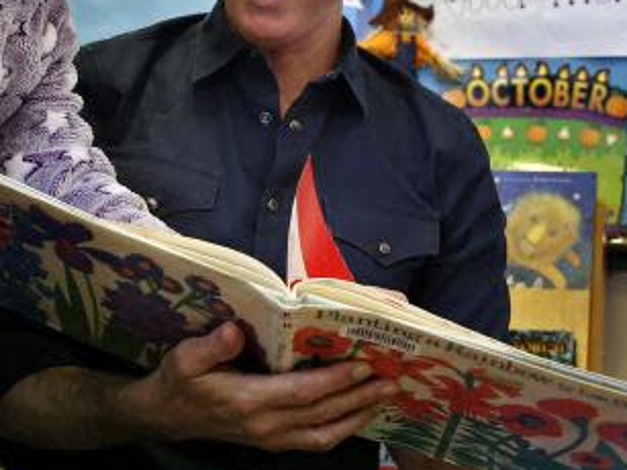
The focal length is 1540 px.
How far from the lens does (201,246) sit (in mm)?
1020

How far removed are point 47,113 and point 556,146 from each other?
4.52 feet

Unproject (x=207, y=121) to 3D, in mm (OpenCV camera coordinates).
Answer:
(-102, -109, 1481)

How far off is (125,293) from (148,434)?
184mm

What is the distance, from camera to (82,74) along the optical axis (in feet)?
5.14

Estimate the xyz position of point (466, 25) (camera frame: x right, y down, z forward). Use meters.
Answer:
(0.27, -0.37, 2.75)

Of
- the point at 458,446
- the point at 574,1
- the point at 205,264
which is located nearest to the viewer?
the point at 205,264

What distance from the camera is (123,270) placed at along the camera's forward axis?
1001 millimetres

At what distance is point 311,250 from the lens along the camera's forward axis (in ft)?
4.63

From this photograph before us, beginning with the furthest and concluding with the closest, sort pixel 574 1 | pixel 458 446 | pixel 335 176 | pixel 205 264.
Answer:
pixel 574 1 → pixel 335 176 → pixel 458 446 → pixel 205 264

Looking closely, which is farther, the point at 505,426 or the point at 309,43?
the point at 309,43

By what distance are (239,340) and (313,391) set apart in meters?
0.06

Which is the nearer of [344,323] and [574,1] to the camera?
[344,323]

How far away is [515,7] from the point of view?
2.74 m

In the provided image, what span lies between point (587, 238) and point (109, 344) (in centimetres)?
149

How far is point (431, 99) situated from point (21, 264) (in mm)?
549

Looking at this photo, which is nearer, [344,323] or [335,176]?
[344,323]

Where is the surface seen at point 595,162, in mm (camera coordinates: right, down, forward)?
(479, -126, 2681)

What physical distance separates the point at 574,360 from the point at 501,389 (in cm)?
153

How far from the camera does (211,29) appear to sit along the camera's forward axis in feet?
4.97

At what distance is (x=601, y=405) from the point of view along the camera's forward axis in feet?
3.19

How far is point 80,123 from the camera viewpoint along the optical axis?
1498 mm

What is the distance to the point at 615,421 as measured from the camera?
1001 mm
